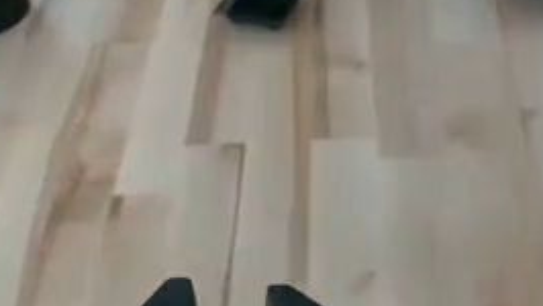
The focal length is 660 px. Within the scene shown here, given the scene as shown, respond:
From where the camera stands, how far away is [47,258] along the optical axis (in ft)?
1.329

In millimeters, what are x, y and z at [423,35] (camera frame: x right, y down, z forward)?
(109, -86, 514)

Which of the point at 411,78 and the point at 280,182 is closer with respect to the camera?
the point at 280,182

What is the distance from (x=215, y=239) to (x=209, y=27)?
0.223m

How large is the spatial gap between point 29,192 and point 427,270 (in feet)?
0.880

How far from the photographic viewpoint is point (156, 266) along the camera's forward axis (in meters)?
0.393

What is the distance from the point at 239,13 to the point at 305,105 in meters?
0.119

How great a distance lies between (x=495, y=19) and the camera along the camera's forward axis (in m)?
0.516

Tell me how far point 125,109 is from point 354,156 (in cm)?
17.8

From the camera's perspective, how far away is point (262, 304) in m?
0.368

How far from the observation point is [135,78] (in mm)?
523

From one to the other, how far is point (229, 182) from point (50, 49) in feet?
0.787

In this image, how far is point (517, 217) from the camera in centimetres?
39.1

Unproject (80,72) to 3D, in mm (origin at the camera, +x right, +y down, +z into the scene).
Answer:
(-160, -67, 539)

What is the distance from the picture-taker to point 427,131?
17.57 inches

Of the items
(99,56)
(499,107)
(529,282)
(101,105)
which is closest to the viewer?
(529,282)

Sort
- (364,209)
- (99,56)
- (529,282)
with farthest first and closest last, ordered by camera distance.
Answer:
(99,56) > (364,209) > (529,282)

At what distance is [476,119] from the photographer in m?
0.448

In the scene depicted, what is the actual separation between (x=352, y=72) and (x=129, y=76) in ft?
0.569

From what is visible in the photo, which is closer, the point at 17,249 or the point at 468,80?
the point at 17,249

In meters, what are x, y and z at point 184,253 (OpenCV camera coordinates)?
(-0.054, 0.062, 0.397)

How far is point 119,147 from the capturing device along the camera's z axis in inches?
18.49

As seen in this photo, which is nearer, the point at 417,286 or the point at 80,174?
the point at 417,286
